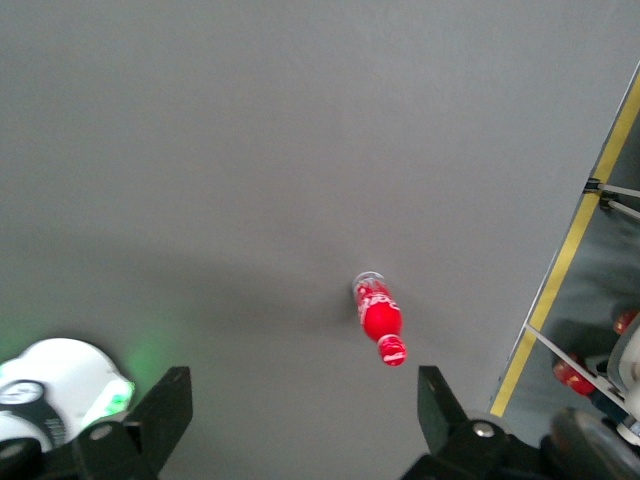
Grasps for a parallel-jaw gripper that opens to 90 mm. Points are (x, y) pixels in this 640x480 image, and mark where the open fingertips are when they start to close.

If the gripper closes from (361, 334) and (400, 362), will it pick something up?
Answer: Yes

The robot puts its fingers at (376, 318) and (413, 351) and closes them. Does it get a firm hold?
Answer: Yes

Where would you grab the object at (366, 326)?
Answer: [[365, 343], [405, 326]]

